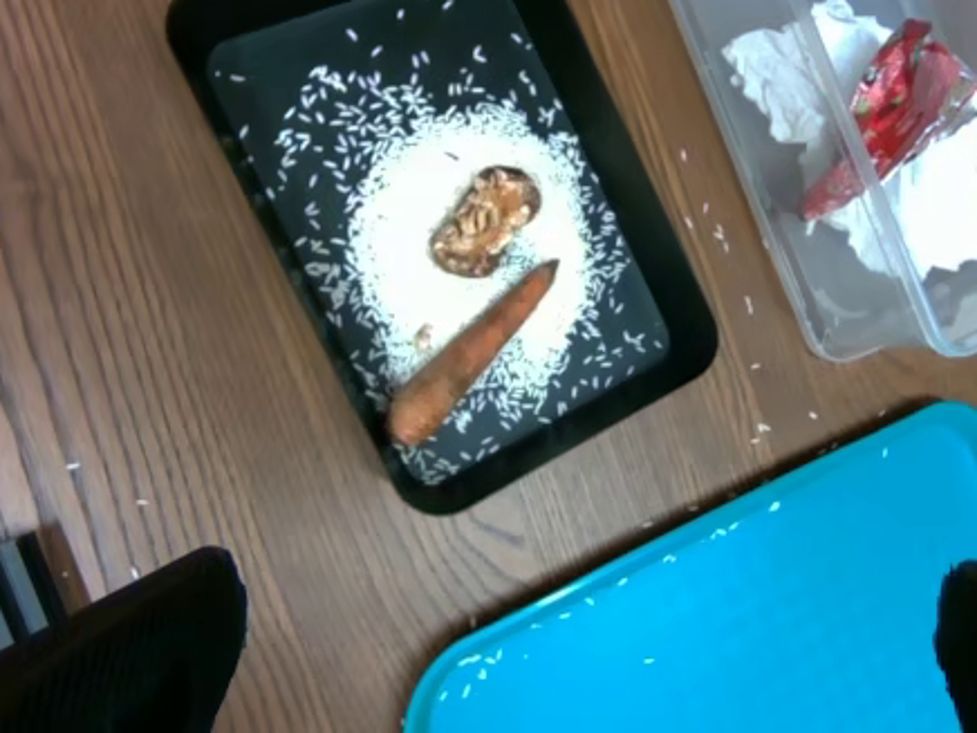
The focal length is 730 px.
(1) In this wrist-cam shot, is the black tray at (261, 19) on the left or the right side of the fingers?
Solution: left
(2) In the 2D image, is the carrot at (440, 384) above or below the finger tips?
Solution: In the 2D image, the carrot at (440, 384) is above the finger tips.
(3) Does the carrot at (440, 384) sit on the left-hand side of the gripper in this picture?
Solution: yes
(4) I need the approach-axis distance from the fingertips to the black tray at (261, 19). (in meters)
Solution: It's 0.325 meters.
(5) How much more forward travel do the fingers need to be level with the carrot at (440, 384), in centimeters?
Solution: 23.8 centimeters or so.
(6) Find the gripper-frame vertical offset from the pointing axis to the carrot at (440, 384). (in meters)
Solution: The gripper's vertical error to the carrot at (440, 384), expressed in its own frame, is 0.108 meters down.
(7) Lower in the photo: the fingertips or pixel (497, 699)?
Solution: Pixel (497, 699) is lower in the photo.
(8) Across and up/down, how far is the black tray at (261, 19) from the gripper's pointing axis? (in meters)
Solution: The gripper should go 0.168 meters left and 0.053 meters up.
